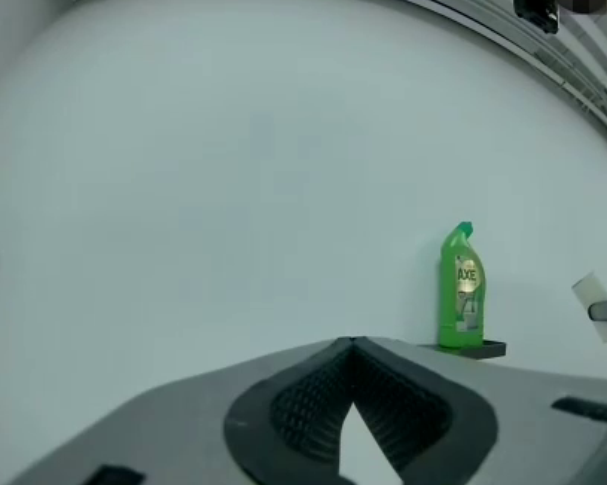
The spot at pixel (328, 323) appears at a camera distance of 35.5 centimeters.
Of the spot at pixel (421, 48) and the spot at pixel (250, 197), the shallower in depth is the spot at pixel (250, 197).
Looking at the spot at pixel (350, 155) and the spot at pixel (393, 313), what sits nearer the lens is the spot at pixel (393, 313).
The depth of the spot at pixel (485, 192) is 43.0 centimeters.
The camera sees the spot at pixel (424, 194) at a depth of 42.0 centimeters.
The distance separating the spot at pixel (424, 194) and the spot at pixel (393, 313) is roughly 25.7 centimeters.
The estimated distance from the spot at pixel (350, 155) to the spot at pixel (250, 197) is 21.7 centimeters.
